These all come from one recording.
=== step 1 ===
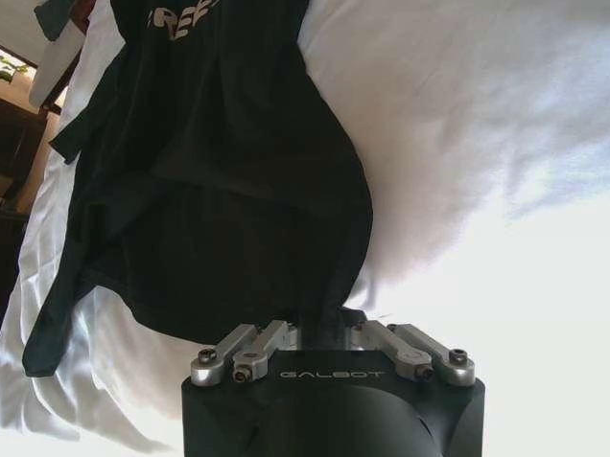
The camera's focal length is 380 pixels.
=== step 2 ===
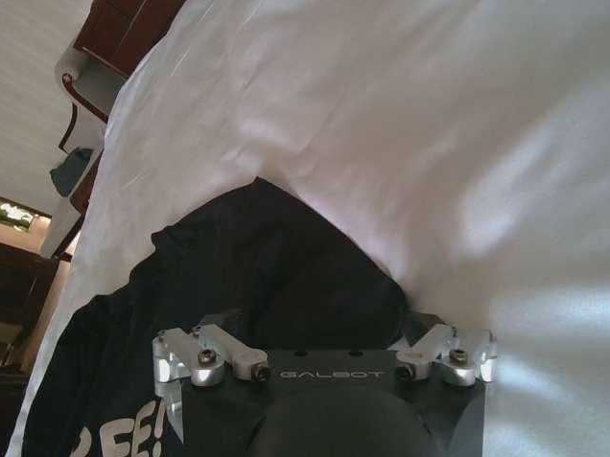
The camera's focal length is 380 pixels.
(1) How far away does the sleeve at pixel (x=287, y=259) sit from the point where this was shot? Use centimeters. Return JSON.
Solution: {"answer_cm": 26.8}
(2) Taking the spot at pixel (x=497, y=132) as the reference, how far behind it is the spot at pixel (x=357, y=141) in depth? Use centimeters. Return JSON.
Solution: {"answer_cm": 9.5}
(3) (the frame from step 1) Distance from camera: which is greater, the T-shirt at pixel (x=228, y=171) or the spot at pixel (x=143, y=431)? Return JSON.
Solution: {"answer": "spot at pixel (x=143, y=431)"}
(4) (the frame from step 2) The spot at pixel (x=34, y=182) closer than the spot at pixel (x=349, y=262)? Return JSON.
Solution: {"answer": false}
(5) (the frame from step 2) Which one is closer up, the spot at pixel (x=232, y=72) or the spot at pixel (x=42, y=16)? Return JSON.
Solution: {"answer": "spot at pixel (x=232, y=72)"}
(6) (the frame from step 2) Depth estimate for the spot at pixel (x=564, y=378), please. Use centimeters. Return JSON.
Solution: {"answer_cm": 12.9}
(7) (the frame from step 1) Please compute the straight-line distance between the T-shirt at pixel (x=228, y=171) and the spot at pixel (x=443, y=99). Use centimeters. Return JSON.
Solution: {"answer_cm": 14.9}
